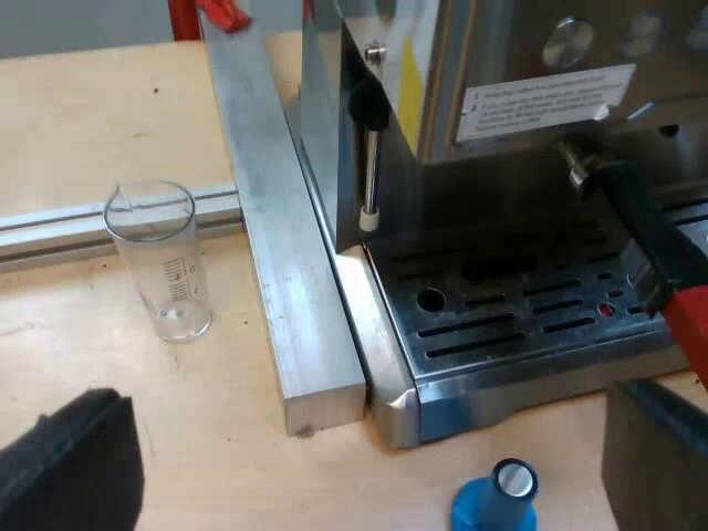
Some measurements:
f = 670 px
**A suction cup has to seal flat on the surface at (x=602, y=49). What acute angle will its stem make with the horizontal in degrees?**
3

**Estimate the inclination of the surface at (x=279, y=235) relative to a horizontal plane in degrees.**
0

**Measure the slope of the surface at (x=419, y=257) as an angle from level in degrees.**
2

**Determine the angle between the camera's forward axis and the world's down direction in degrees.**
39

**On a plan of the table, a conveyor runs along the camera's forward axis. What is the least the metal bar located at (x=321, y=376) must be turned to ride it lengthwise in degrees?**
17

